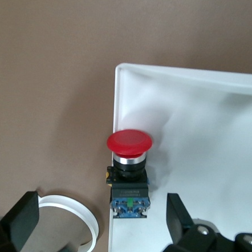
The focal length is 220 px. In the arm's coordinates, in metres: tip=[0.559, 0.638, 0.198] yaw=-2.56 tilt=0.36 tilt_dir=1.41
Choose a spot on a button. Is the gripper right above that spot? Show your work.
Button: at (128, 174)
Spot straight below the gripper: (115, 171)
Error right in the image ≈ 0.012 m
Error up in the image ≈ 0.000 m
Image right, in the arm's axes = (cos(yaw), sin(yaw)) = (cos(-2.56), sin(-2.56)) = (-0.836, -0.549)
Image up, in the arm's axes = (-sin(yaw), cos(yaw)) = (0.549, -0.836)
Move = error right · image right + error up · image up = 0.012 · (-0.836, -0.549) + 0.000 · (0.549, -0.836) = (-0.010, -0.007) m
Target = tip + move = (0.559, 0.638) + (-0.010, -0.007) = (0.549, 0.631) m
Length of the move = √((-0.010)² + (-0.007)²) = 0.012 m
Lined up (within 0.02 m)? 0.012 < 0.02, so yes
